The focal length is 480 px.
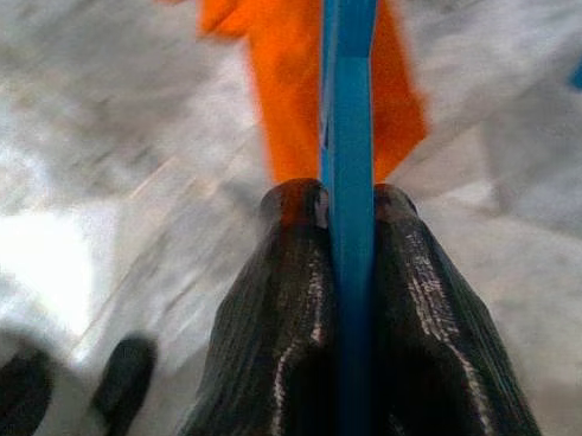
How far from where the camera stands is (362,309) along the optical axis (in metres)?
0.067

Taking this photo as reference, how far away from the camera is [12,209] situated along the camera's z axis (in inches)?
31.78

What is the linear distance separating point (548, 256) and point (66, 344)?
2.420 feet

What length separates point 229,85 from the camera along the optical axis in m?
0.865

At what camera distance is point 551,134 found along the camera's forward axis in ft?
2.671

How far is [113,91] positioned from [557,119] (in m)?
0.800

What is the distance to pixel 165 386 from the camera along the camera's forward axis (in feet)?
2.279

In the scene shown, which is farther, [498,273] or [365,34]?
[498,273]

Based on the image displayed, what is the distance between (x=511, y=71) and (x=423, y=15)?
0.638 feet

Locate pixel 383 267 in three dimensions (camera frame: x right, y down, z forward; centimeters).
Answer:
(1.3, 0.7, 6.6)

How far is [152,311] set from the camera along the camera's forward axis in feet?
2.399

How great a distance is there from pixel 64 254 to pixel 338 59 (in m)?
0.788

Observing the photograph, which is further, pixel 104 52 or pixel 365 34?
pixel 104 52

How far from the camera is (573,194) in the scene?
2.554ft

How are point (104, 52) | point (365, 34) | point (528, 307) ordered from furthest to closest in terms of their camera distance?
point (104, 52)
point (528, 307)
point (365, 34)

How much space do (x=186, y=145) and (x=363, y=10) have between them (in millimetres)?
783

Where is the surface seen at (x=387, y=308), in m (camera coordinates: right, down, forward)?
(0.012, 0.012, 0.063)

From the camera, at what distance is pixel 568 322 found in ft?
2.295

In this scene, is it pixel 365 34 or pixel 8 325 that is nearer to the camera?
pixel 365 34

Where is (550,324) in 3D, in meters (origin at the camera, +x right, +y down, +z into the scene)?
(0.382, 0.156, 0.700)

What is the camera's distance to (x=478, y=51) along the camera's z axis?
85.6 centimetres

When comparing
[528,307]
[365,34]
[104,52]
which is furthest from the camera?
[104,52]

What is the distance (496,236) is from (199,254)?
46.7cm
